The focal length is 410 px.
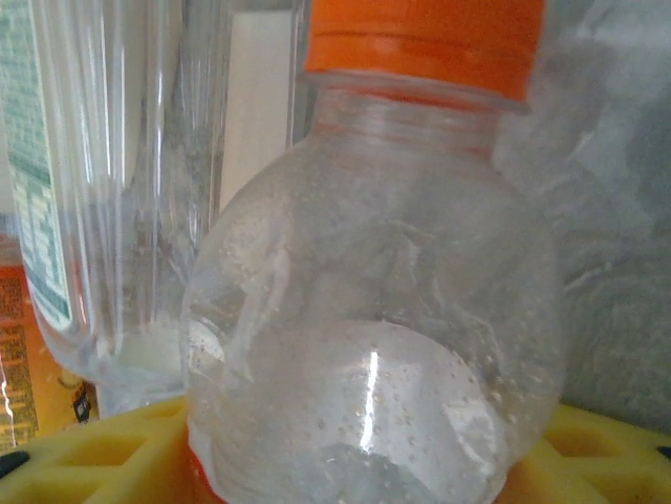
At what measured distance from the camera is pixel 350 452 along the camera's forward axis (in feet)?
0.202

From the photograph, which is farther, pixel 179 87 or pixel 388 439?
pixel 179 87

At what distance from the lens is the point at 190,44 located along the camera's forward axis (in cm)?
13.5

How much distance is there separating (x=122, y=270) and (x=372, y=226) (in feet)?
0.507

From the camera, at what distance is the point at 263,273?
0.248ft

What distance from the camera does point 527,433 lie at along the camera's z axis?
0.219 feet

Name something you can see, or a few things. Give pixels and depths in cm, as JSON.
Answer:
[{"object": "orange cap", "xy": [425, 44], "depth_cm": 6.8}]

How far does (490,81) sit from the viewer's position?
0.235ft

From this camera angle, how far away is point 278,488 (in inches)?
2.47

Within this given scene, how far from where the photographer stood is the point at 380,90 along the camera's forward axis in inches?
3.01

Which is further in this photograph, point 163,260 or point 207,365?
point 163,260

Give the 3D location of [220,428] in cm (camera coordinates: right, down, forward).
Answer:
(-1.9, 3.0, 6.8)

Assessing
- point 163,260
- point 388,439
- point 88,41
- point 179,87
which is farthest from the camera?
point 163,260

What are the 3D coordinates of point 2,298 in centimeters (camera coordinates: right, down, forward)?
(-17.0, 2.3, 20.6)

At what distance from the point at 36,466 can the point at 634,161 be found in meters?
0.105

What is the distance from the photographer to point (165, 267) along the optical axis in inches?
6.86

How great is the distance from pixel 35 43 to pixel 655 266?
10.9 cm

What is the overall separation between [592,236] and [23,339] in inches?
10.37
